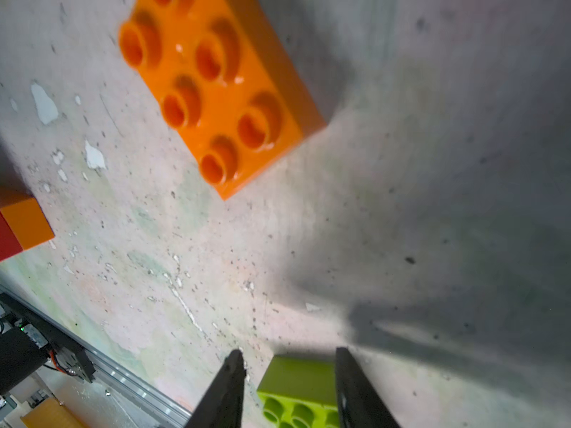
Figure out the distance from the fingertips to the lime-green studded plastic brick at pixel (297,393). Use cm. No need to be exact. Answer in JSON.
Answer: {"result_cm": 2}
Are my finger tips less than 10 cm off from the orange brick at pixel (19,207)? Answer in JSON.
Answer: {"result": false}
